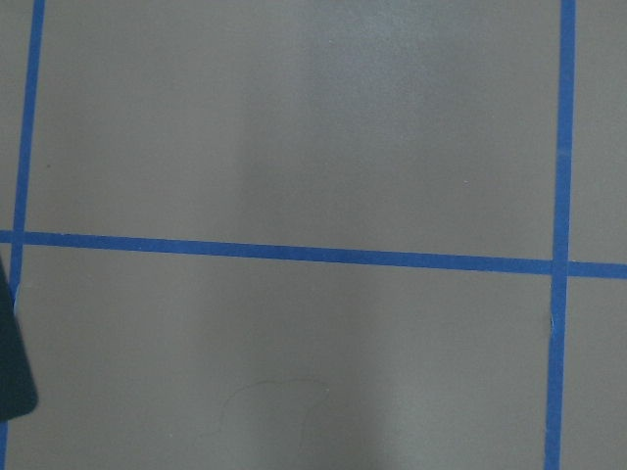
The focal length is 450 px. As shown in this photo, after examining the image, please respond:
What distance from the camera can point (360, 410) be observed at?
316 millimetres

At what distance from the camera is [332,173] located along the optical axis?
32.5 cm

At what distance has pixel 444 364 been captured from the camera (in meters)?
0.311

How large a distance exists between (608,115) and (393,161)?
147 mm

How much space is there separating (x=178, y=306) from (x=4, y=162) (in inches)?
7.17

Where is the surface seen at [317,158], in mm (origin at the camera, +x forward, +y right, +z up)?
(326, 3, 54)

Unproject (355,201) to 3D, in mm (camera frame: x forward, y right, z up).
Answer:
(322, 30, 23)

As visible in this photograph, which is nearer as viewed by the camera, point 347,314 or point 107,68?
point 347,314

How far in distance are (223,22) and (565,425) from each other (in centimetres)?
37.3

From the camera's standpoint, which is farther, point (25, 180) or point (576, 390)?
point (25, 180)

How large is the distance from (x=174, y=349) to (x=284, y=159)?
161mm

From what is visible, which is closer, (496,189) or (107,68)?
(496,189)

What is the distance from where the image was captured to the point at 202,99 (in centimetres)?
33.8

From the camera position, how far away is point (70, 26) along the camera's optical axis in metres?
0.352

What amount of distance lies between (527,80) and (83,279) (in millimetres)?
353

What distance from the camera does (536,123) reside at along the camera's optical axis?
31.0cm

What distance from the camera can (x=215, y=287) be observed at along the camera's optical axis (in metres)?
0.331

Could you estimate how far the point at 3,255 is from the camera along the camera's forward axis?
35.0cm

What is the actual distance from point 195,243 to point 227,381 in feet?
0.339

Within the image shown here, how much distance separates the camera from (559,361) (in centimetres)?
30.2

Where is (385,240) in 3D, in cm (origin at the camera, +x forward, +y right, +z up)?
(31.9, 5.1, -0.5)
